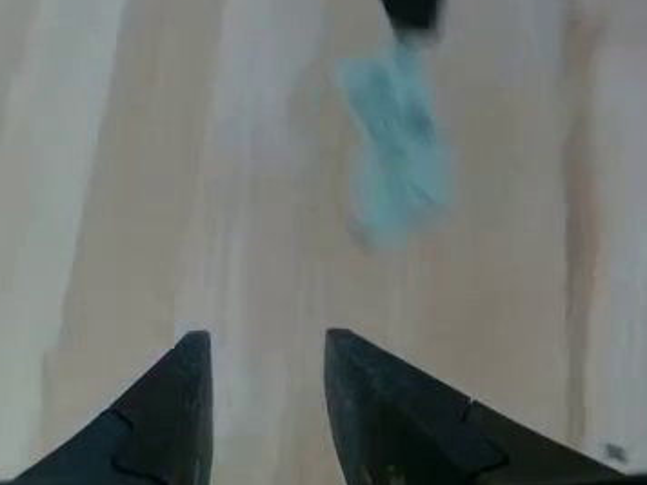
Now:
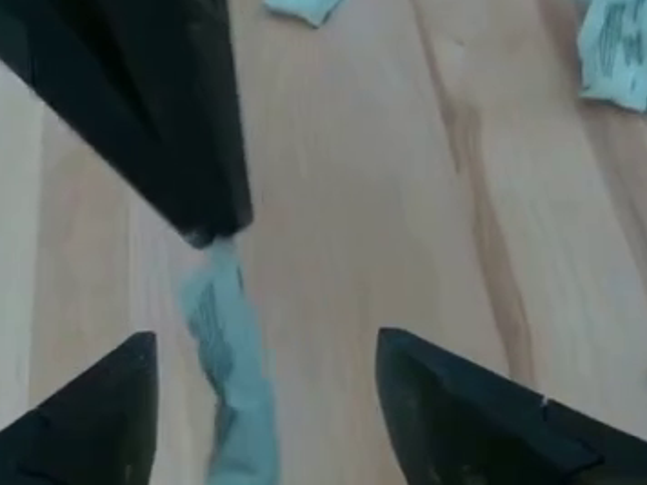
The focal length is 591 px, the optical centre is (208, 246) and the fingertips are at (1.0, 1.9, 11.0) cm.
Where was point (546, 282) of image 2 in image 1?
[625, 209]
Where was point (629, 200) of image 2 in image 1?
out of view
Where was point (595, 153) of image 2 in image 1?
out of view
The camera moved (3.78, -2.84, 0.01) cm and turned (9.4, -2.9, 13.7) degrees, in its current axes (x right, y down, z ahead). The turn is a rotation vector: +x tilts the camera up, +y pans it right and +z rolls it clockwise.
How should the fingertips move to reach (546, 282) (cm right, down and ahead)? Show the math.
Same point in image 1: (625, 209)
Lens distortion: small
Without the rotation = (625, 209) rotated by (-9.4, 2.9, -13.7) degrees = (657, 201)
Shift in x = 657 - 546 = 111 px
Pixels from centre = 657 - 208 = 449 px
Depth = (focal length · move right - pixels from centre · move ahead) / shift = (591 · 3.78 - 449 · 0.01) / 111 = (2233.98 - 4.49) / 111 = 2229.49 / 111 = 20.1 cm
Right of the camera = (x - centre x) · depth / focal length = (546 - 208) · 20.1 / 591 = 11.5 cm
Down from the camera = (y - centre y) · depth / focal length = (282 - 246) · 20.1 / 591 = 1.2 cm
From the fingertips = (right, down, depth) - fingertips = (11.5, 1.2, 20.1) - (1.0, 1.9, 11.0) = (10.5, -0.7, 9.1) cm
If I closed now, would that point be between the fingertips? no
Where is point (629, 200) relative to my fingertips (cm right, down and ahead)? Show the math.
Same point in image 1: out of view, so can't triangulate
Depth ≈ 19.9 cm
Right of the camera ≈ 14.4 cm
Down from the camera ≈ -1.6 cm
From the fingertips = (right, down, depth) - fingertips = (14.4, -1.6, 19.9) - (1.0, 1.9, 11.0) = (13.4, -3.5, 8.9) cm
If I closed now, would that point be between the fingertips? no
